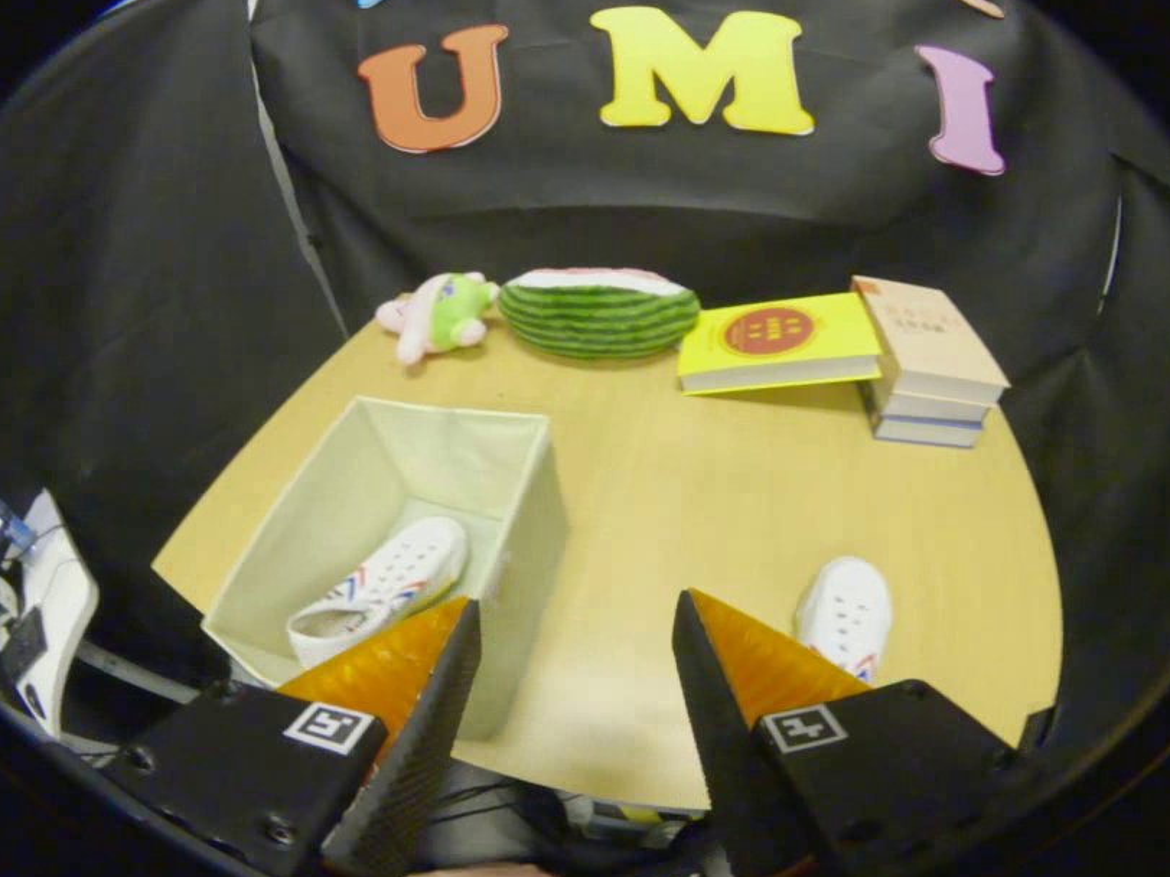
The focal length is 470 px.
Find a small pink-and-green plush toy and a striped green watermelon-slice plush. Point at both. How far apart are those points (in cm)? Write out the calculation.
Small pink-and-green plush toy: pixel (433, 316), depth ≈ 67.9 cm
Striped green watermelon-slice plush: pixel (595, 313), depth ≈ 60.7 cm
Gap in the image plane ≈ 24.4 cm
Depth gap = 67.9 − 60.7 = 7.2 cm
Straight-line distance = √(gap in the image plane² + depth gap²) = √(24.4² + 7.2²) = 25.4 cm
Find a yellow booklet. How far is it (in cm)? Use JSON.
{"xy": [779, 342], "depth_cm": 56.6}
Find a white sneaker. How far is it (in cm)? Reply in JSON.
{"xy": [408, 573], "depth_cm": 37.1}
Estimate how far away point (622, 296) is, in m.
0.599
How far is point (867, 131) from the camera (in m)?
0.515
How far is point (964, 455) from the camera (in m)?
0.463
